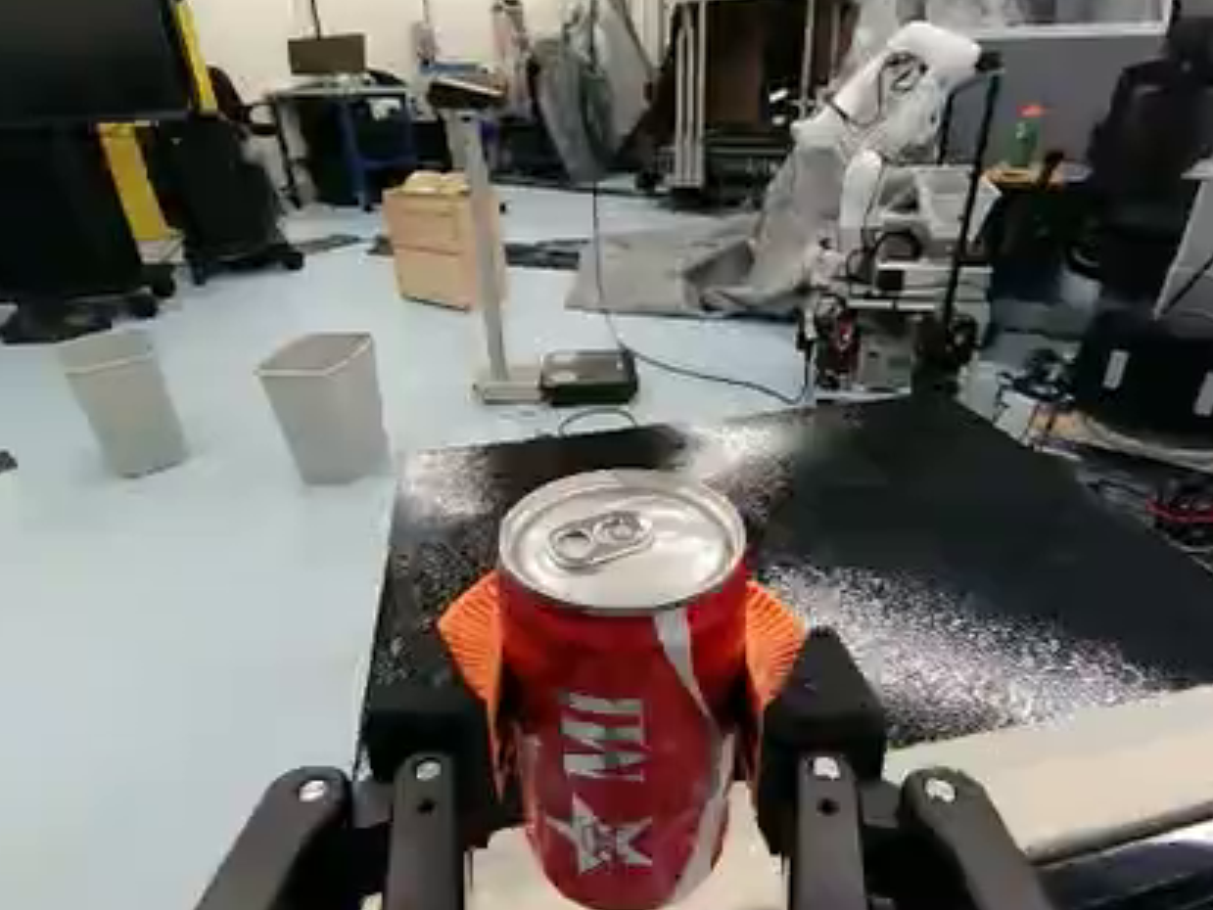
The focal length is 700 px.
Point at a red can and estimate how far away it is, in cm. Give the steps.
Position in the image: (600, 526)
Edges: (518, 691), (738, 691)
Size in pixels = 738 − 518 = 220 px
Real size ≈ 4.8 cm
Depth = focal length × real size ÷ size in pixels = 700 × 4.8 ÷ 220 = 15.3 cm
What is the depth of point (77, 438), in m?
2.459
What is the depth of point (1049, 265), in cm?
268.5
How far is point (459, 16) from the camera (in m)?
6.946
